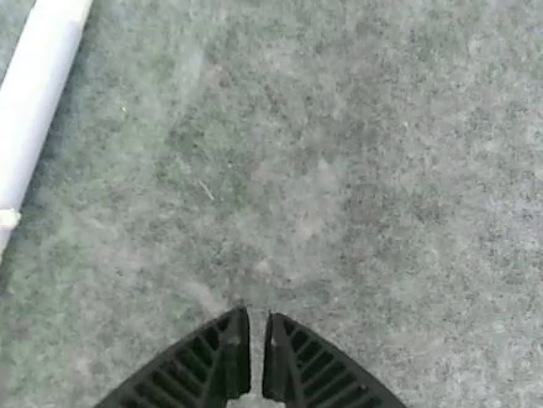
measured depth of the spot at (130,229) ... 14.0 cm
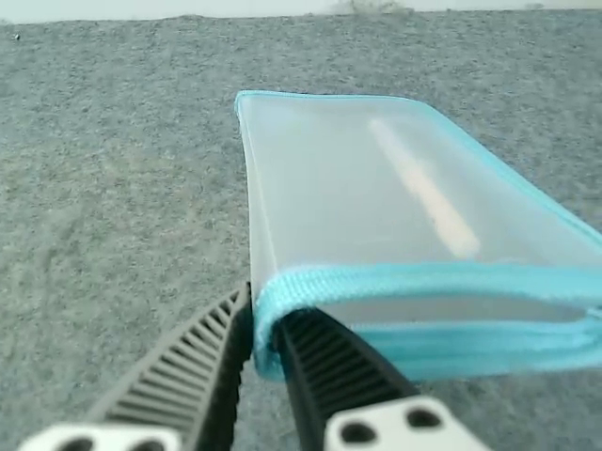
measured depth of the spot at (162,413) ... 7.8 cm
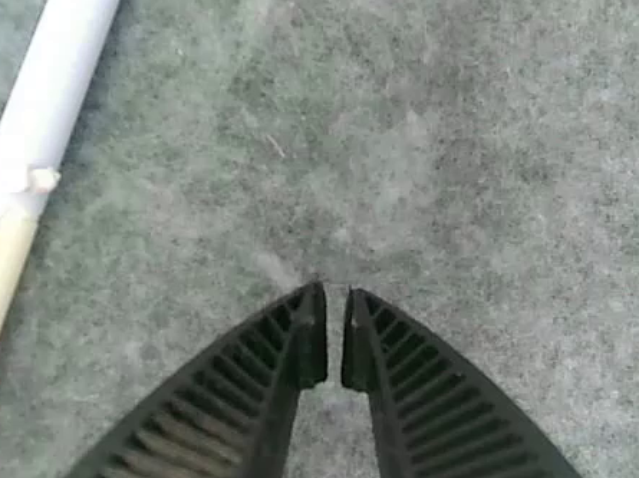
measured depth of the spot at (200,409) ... 9.9 cm
